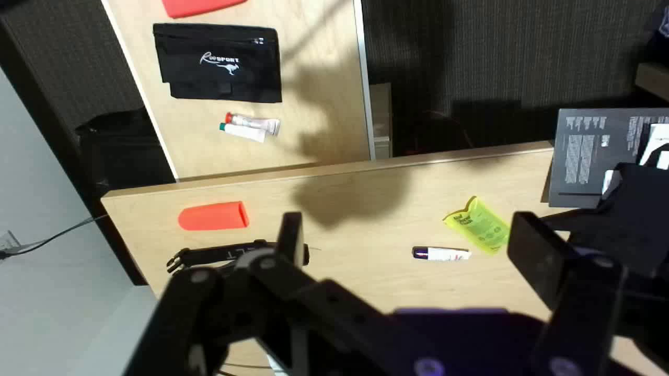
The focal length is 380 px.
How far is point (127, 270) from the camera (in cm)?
173.3
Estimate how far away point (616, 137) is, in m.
0.47
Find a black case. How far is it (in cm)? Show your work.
Pixel: (217, 58)
Endpoints: (158, 59), (279, 65)
Size in the image = sqrt((279 - 158)^2 + (65 - 59)^2) = 121 px
Real size: about 17.0 cm
Depth = focal length * real size / size in the image = 380 * 17.0 / 121 = 53.4 cm
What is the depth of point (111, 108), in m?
1.37
